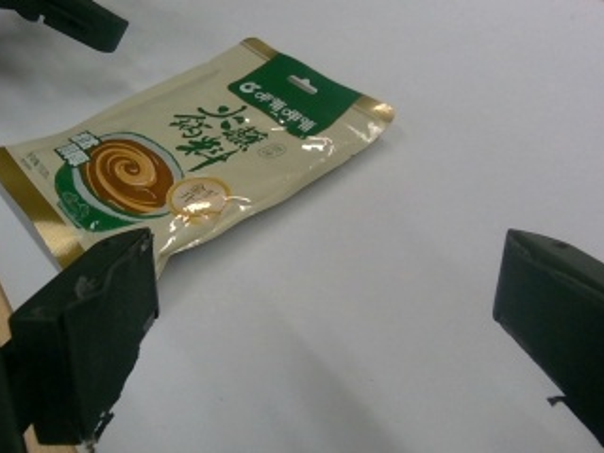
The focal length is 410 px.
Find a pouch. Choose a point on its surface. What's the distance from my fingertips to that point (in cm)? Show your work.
Where the fingertips would meet: at (322, 250), depth ~ 11.2 cm
Pouch: at (184, 159), depth ~ 21.1 cm
Forward = object depth - fingertip depth = 21.1 - 11.2 = 9.9 cm
Right of the fingertips ~ -6.3 cm
Down from the fingertips ~ -4.1 cm
Total distance = sqrt(forward**2 + right**2 + down**2) = sqrt(9.9**2 + (-6.3)**2 + (-4.1)**2) = 12.4 cm
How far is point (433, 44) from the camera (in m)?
0.309
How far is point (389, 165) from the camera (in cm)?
23.1
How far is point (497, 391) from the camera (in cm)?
16.1
